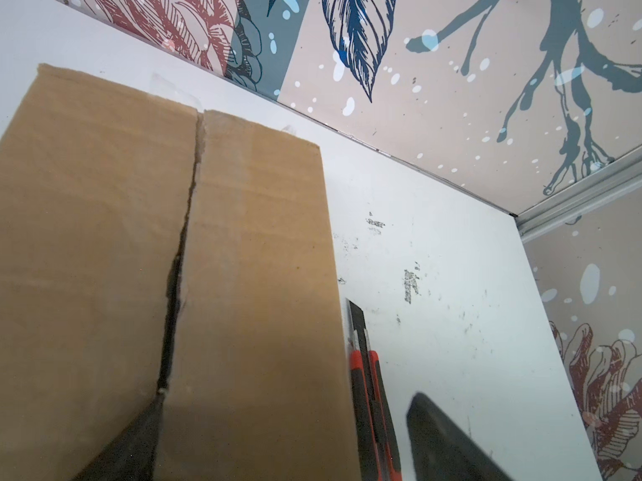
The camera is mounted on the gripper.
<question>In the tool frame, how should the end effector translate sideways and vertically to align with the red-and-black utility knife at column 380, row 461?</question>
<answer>right: 80 millimetres, then down: 188 millimetres</answer>
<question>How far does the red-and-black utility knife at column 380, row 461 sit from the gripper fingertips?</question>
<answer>220 millimetres</answer>
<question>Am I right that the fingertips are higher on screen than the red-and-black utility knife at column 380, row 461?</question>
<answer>yes</answer>
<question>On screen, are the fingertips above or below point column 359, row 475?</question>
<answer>above</answer>
